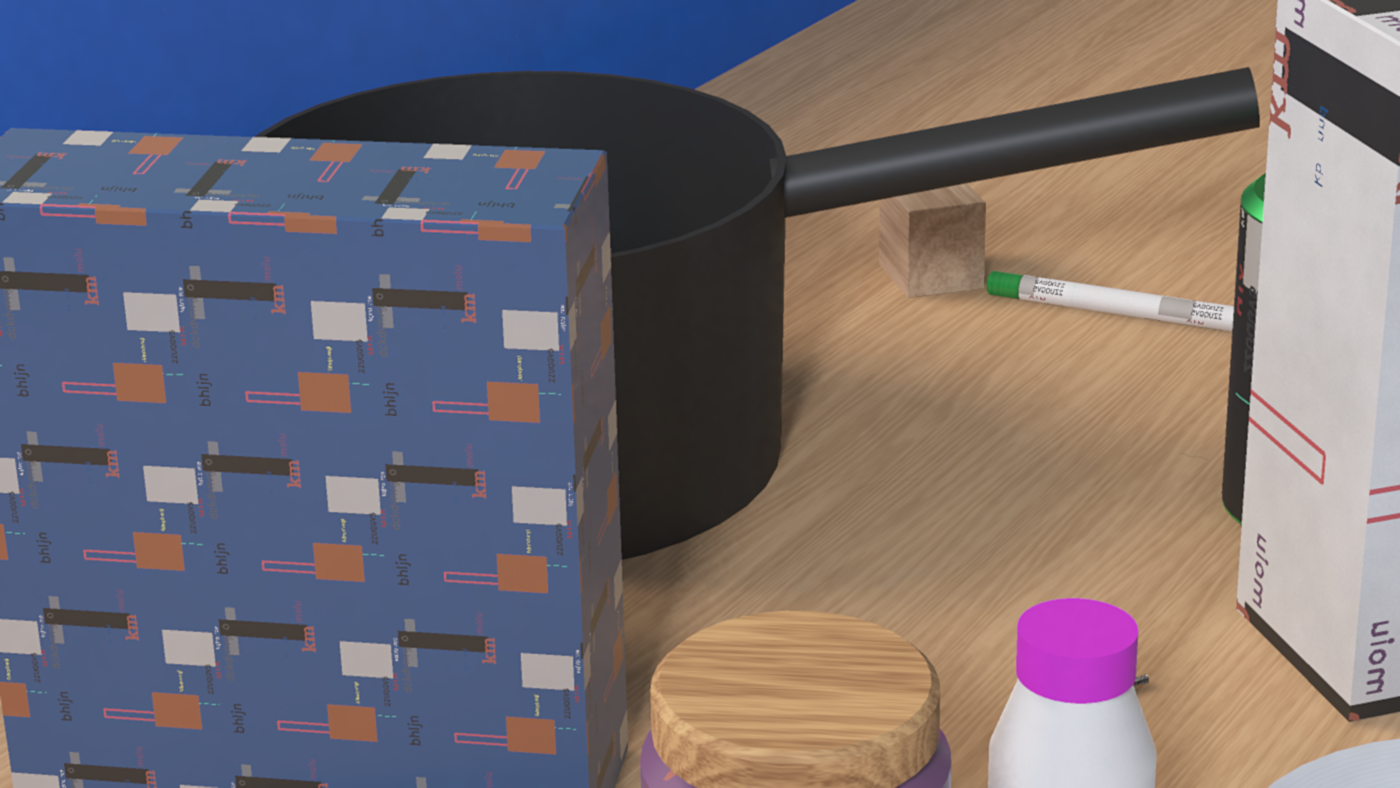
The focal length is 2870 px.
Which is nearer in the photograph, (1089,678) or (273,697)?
(1089,678)

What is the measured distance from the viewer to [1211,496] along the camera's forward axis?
1030mm

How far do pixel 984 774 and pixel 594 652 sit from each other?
0.132 meters

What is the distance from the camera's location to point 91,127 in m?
1.168

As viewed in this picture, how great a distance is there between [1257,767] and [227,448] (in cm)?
32.4

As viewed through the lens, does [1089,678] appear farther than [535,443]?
No

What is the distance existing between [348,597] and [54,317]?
0.113 meters

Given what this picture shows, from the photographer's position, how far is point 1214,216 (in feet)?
4.175

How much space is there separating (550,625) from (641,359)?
182 mm

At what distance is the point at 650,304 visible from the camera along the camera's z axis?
958mm

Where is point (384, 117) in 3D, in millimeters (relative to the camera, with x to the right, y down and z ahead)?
(-122, -106, 1104)

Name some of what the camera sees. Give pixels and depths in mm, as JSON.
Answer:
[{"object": "block", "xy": [934, 241], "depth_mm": 1189}]

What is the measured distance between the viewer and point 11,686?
84.0 centimetres

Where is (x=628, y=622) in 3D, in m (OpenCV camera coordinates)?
(-0.024, 0.076, 0.956)

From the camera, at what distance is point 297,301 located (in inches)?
30.34

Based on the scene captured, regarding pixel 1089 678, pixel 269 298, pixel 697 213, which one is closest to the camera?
pixel 1089 678

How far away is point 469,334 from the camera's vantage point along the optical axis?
767 millimetres

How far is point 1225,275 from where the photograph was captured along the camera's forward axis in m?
1.212
